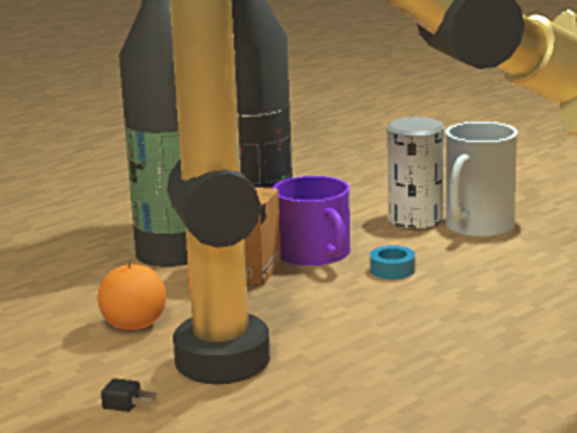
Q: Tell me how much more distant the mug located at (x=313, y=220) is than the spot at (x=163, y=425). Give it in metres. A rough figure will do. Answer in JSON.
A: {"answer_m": 0.3}
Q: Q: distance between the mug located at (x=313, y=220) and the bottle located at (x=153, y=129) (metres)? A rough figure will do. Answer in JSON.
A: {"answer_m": 0.2}
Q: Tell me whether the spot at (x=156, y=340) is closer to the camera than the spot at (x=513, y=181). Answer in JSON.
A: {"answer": true}
